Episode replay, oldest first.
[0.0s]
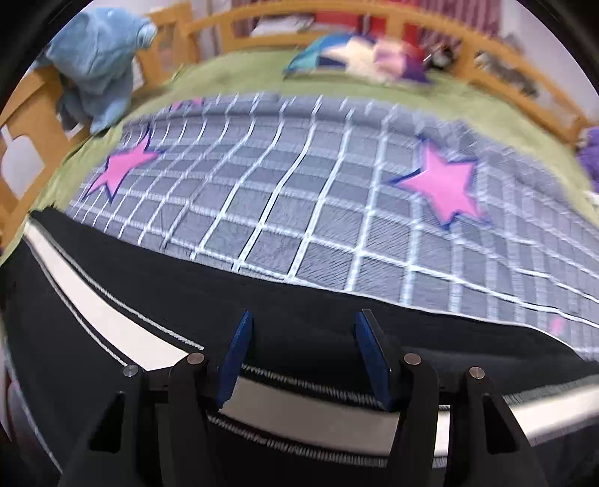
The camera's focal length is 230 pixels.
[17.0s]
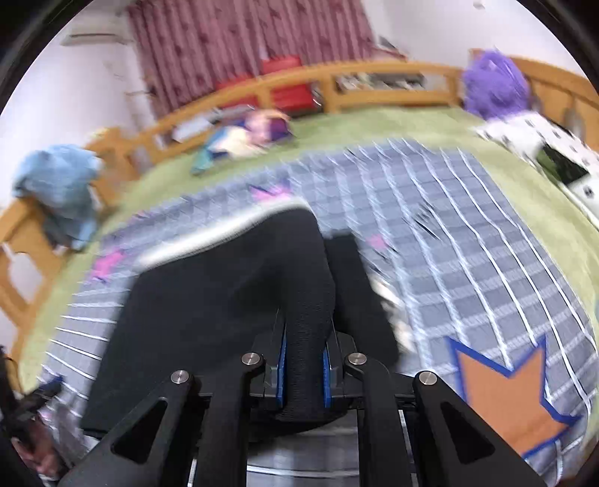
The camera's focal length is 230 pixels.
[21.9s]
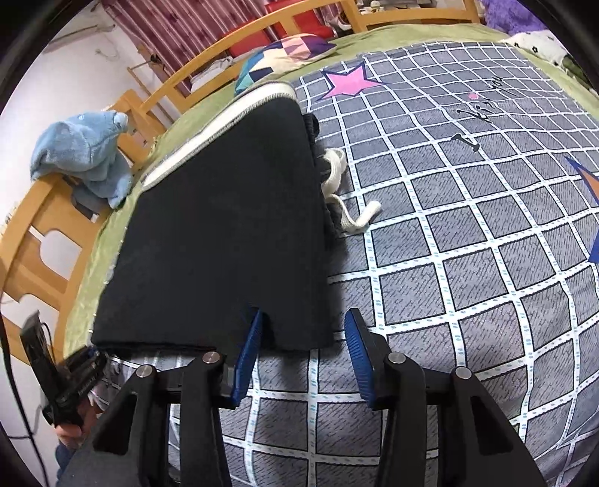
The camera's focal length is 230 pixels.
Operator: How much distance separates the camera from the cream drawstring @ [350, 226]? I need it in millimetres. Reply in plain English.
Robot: In this image, the depth of the cream drawstring @ [350, 226] is roughly 164 mm.
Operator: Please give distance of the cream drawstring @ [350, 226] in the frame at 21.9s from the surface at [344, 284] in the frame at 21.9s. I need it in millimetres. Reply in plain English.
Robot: Measured in 3D, the distance from the cream drawstring @ [350, 226] in the frame at 21.9s to the surface at [344, 284] in the frame at 21.9s is 44 mm.
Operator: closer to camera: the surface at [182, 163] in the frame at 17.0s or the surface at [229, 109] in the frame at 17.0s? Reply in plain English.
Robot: The surface at [182, 163] in the frame at 17.0s and the surface at [229, 109] in the frame at 17.0s differ in depth, and the closer of them is the surface at [182, 163] in the frame at 17.0s.
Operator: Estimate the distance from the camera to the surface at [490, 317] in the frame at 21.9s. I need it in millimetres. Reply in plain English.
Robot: The distance from the camera to the surface at [490, 317] in the frame at 21.9s comes out to 94 mm.
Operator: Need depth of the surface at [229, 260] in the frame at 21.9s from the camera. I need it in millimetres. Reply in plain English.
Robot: The distance from the camera to the surface at [229, 260] in the frame at 21.9s is 152 mm.
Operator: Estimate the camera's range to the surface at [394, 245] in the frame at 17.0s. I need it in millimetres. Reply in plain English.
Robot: Relative to the camera, the surface at [394, 245] in the frame at 17.0s sits at a depth of 286 mm.
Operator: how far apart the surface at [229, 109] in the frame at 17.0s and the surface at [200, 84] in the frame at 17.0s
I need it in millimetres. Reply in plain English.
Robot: The actual distance between the surface at [229, 109] in the frame at 17.0s and the surface at [200, 84] in the frame at 17.0s is close to 567 mm.
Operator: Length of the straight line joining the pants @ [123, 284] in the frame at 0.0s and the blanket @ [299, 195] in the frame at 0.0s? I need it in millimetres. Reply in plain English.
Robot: The pants @ [123, 284] in the frame at 0.0s and the blanket @ [299, 195] in the frame at 0.0s are 183 mm apart.
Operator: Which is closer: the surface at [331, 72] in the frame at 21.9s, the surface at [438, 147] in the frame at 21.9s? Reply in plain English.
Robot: Of the surface at [331, 72] in the frame at 21.9s and the surface at [438, 147] in the frame at 21.9s, nearest the camera position is the surface at [438, 147] in the frame at 21.9s.
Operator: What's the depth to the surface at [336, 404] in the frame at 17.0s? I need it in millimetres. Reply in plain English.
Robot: The camera sees the surface at [336, 404] in the frame at 17.0s at a depth of 66 mm.
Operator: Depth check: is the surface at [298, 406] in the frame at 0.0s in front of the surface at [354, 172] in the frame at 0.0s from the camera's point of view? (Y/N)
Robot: Y
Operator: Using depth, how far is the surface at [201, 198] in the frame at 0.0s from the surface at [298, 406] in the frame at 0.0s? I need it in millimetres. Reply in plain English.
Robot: The distance separating the surface at [201, 198] in the frame at 0.0s and the surface at [298, 406] in the frame at 0.0s is roughly 204 mm.
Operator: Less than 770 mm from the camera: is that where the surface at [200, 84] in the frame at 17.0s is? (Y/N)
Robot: N
